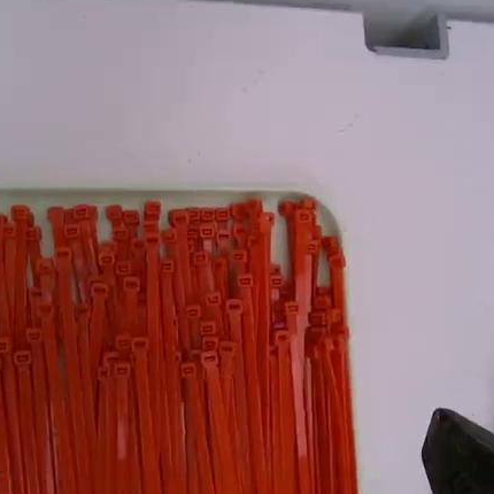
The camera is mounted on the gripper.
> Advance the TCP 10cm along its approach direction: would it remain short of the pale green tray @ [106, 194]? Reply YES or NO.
YES.
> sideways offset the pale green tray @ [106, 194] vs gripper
Left: 0.060m.
